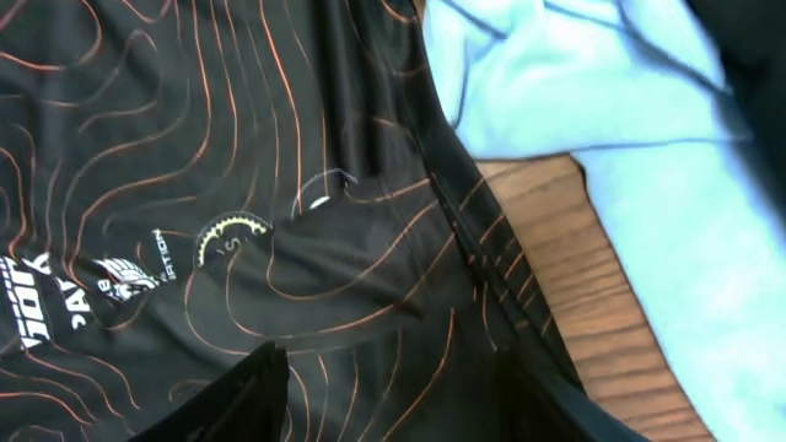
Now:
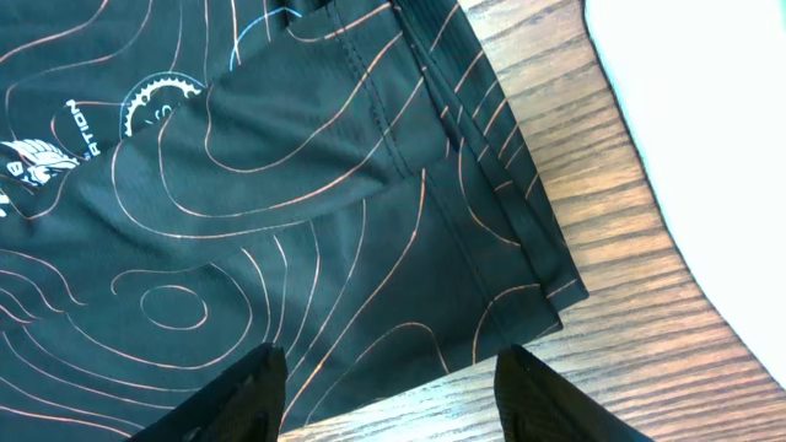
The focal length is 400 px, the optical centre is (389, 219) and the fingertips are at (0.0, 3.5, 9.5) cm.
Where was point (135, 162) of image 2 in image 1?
[206, 287]
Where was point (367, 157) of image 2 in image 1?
[406, 298]
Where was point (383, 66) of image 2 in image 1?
[422, 224]
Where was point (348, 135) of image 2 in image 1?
[390, 278]
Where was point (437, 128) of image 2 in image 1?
[465, 273]
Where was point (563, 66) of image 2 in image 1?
[569, 226]
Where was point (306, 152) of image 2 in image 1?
[353, 288]
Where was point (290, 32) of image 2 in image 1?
[347, 193]
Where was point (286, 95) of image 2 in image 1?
[339, 239]
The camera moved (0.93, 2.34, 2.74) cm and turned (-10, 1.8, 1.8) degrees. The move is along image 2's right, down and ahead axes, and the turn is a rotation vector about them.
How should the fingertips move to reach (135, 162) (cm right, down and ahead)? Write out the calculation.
Same point in image 1: (206, 287)
Lens distortion: small
With the camera's turn undone = (206, 287) rotated by (10, -1.8, -1.8) degrees = (195, 223)
Parallax in y = 223 - 162 = 61 px
Pixels from centre = 223 - 219 = 4 px
Depth = (focal length × move down - pixels from centre × move ahead) / parallax = (400 × 2.34 - 4 × 2.74) / 61 = (936 - 10.96) / 61 = 925.04 / 61 = 15.2 cm
Right of the camera ≈ -9.8 cm
Down from the camera ≈ -2.2 cm
From the fingertips = (right, down, depth) - fingertips = (-9.8, -2.2, 15.2) - (0.0, 3.5, 9.5) = (-9.8, -5.7, 5.7) cm
Would the fingertips close on that exact spot? no
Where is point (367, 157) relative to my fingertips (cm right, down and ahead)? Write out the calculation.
Same point in image 1: (406, 298)
Lens distortion: small
With the camera's turn undone = (406, 298) rotated by (10, -1.8, -1.8) degrees = (395, 227)
Parallax in y = 227 - 157 = 70 px
Pixels from centre = 227 - 219 = 8 px
Depth = (focal length × move down - pixels from centre × move ahead) / parallax = (400 × 2.34 - 8 × 2.74) / 70 = (936 - 21.92) / 70 = 914.08 / 70 = 13.1 cm
Right of the camera = (x - centre x) × depth / focal length = (367 - 389) × 13.1 / 400 = -0.7 cm
Down from the camera = (y - centre y) × depth / focal length = (157 - 219) × 13.1 / 400 = -2.0 cm
From the fingertips = (right, down, depth) - fingertips = (-0.7, -2.0, 13.1) - (0.0, 3.5, 9.5) = (-0.7, -5.5, 3.6) cm
Would the fingertips close on that exact spot? no
